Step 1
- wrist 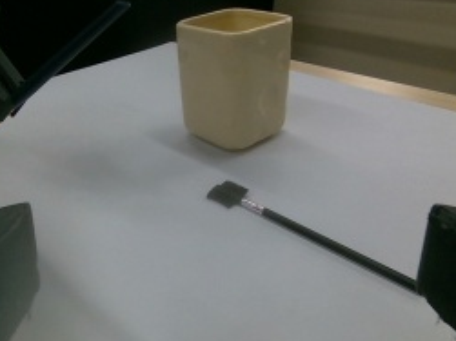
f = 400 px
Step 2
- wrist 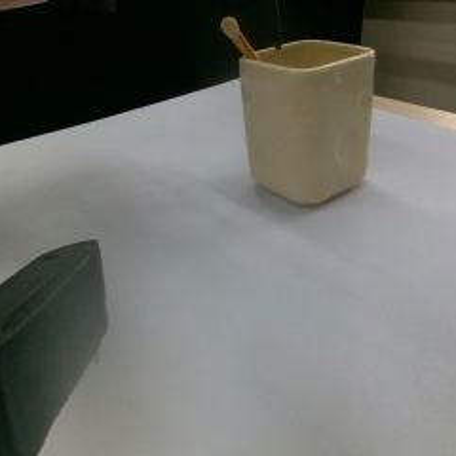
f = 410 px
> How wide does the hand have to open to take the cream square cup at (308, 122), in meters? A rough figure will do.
0.10 m
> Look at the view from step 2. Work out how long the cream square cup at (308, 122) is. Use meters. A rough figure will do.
About 0.14 m.
